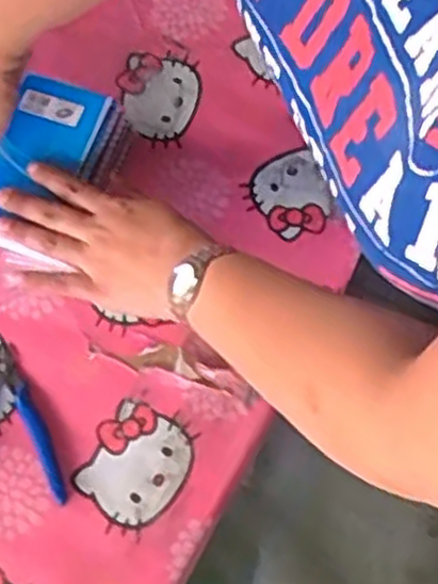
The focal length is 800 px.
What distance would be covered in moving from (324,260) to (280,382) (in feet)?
0.786

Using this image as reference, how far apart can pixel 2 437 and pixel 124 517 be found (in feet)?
0.351

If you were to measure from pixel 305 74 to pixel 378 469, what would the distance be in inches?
6.94

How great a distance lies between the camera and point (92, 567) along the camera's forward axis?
58.9cm

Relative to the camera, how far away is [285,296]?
463mm

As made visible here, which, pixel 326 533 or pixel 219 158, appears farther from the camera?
pixel 326 533

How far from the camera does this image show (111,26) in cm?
69.2

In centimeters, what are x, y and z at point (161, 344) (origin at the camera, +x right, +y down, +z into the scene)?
(-4.4, 3.9, 62.6)

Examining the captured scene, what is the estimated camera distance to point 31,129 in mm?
594

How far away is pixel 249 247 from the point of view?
2.158 ft

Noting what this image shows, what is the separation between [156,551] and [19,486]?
10.8 centimetres

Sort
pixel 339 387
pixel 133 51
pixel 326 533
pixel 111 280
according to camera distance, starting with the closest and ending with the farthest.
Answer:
pixel 339 387 < pixel 111 280 < pixel 133 51 < pixel 326 533

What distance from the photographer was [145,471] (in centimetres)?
60.7

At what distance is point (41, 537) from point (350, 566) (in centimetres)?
82.7

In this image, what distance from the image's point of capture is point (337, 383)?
39.0cm

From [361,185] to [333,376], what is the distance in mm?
115

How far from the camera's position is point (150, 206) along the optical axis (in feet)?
1.879

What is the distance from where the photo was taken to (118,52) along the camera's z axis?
68.7cm

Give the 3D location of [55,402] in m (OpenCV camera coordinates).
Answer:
(-0.123, 0.082, 0.621)

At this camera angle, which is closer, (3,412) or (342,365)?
(342,365)

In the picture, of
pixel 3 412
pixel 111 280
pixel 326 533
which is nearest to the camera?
pixel 111 280

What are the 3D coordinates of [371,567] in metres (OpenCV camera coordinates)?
(0.231, 0.413, 1.314)
